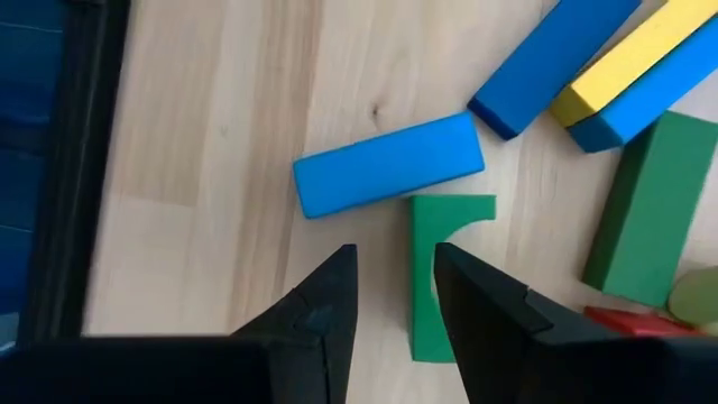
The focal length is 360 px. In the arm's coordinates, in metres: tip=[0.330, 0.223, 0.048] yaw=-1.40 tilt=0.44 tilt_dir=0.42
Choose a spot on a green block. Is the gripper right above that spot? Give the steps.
Green block: at (640, 240)
Where the gripper would land: (395, 250)
Error right in the picture ~ 0.094 m
Error up in the picture ~ 0.006 m
Picture right, in the arm's axes = (cos(yaw), sin(yaw)) = (cos(-1.40), sin(-1.40)) = (0.170, -0.985)
Picture up, in the arm's axes = (-sin(yaw), cos(yaw)) = (0.985, 0.170)
Move = error right * picture right + error up * picture up = 0.094 * (0.170, -0.985) + 0.006 * (0.985, 0.170) = (0.022, -0.092) m
Target = tip + move = (0.330, 0.223) + (0.022, -0.092) = (0.352, 0.131) m
Length of the move = sqrt(0.022**2 + (-0.092)**2) = 0.095 m
Lined up (within 0.02 m)? 0.095 >= 0.02, so no
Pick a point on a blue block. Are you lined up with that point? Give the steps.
Blue block: at (362, 173)
Where the gripper would land: (395, 250)
Error right in the picture ~ -0.012 m
Error up in the picture ~ 0.031 m
Picture right, in the arm's axes = (cos(yaw), sin(yaw)) = (cos(-1.40), sin(-1.40)) = (0.170, -0.985)
Picture up, in the arm's axes = (-sin(yaw), cos(yaw)) = (0.985, 0.170)
Move = error right * picture right + error up * picture up = -0.012 * (0.170, -0.985) + 0.031 * (0.985, 0.170) = (0.028, 0.017) m
Target = tip + move = (0.330, 0.223) + (0.028, 0.017) = (0.358, 0.240) m
Length of the move = sqrt(0.028**2 + 0.017**2) = 0.033 m
Lined up (within 0.02 m)? 0.033 >= 0.02, so no
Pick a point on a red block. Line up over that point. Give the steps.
Red block: at (629, 323)
Where the gripper would land: (395, 250)
Error right in the picture ~ 0.086 m
Error up in the picture ~ -0.024 m
Picture right, in the arm's axes = (cos(yaw), sin(yaw)) = (cos(-1.40), sin(-1.40)) = (0.170, -0.985)
Picture up, in the arm's axes = (-sin(yaw), cos(yaw)) = (0.985, 0.170)
Move = error right * picture right + error up * picture up = 0.086 * (0.170, -0.985) + (-0.024) * (0.985, 0.170) = (-0.009, -0.089) m
Target = tip + move = (0.330, 0.223) + (-0.009, -0.089) = (0.321, 0.134) m
Length of the move = sqrt((-0.009)**2 + (-0.089)**2) = 0.089 m
Lined up already (within 0.02 m)? 0.089 >= 0.02, so no
